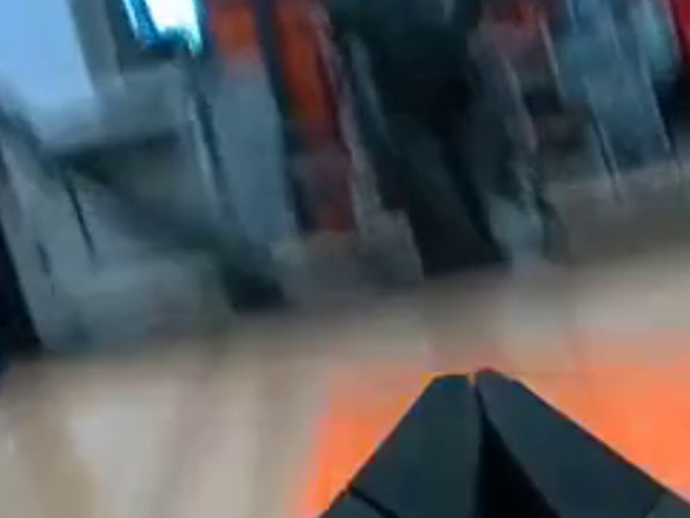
Input: Estimate the real-world distance between the surface at (339, 439) and the surface at (565, 442).
Output: 17.2 inches
Input: What's the range from the camera to the surface at (127, 376)?
Output: 26.6 inches
Input: Estimate depth: the surface at (4, 470).
Output: 22.4 inches
Input: What's the camera depth reading for the surface at (1, 450)?
Output: 23.5 inches
Input: What distance is the surface at (439, 362) from the camera at?
Output: 22.8 inches
Input: Distance of the surface at (488, 422) from the lens?
Output: 3.5 inches
